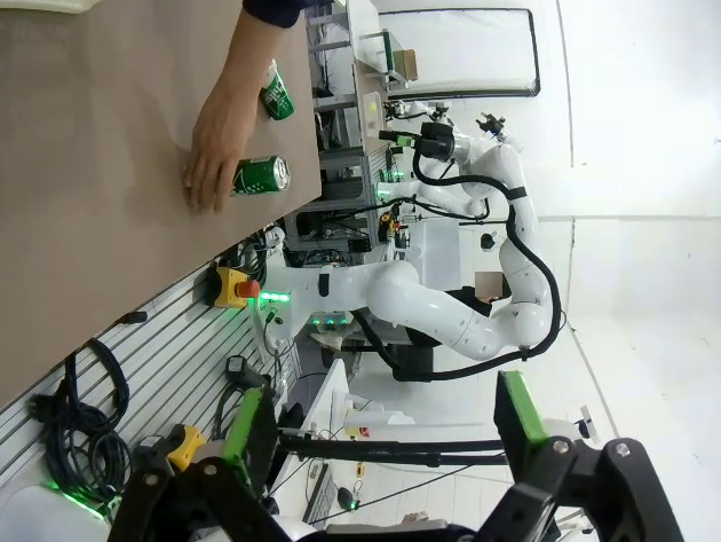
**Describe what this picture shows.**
In a sideways view of a robotics lab, a person's hand rests on a brown table beside green cans, with a white robot arm next to the table and a black and green gripper at the edge of the view.

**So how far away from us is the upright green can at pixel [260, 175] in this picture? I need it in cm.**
54.7

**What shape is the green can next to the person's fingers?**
The can is cylindrical.

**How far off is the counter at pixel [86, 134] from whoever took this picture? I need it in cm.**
35.9

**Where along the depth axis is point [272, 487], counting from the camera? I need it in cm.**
83.9

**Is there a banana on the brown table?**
No, there is no banana on the brown table.

